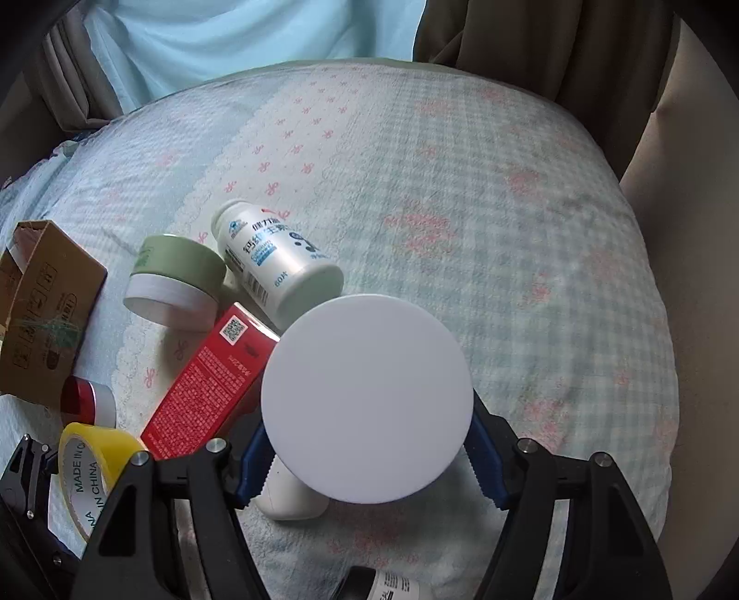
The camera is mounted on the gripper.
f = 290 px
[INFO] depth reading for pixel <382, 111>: 26.1 centimetres
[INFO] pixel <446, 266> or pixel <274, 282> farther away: Pixel <446, 266>
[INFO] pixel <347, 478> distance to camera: 7.5 centimetres
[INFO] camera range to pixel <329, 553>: 11.8 centimetres
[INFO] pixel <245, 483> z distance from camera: 6.5 centimetres
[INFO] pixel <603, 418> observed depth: 13.2 centimetres
